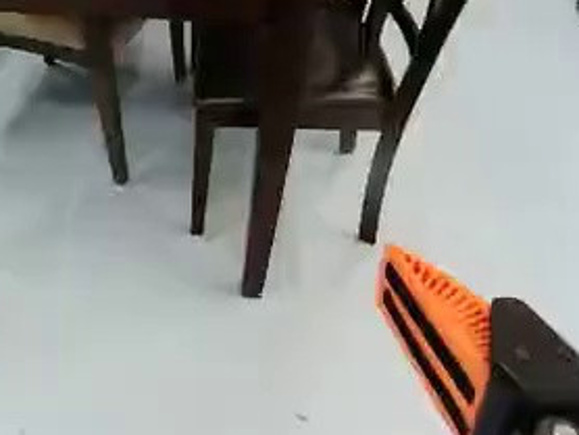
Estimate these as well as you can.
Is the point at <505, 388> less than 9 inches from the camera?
Yes.
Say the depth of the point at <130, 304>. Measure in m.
Somewhere near 1.040 meters.
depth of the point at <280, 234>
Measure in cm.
I'd say 125.7 centimeters.
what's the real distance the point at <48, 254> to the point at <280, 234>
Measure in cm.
About 55.1 centimeters, straight-line.
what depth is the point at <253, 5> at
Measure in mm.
Estimated at 637 millimeters.
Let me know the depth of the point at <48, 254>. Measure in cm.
Somewhere near 107.7 centimeters.
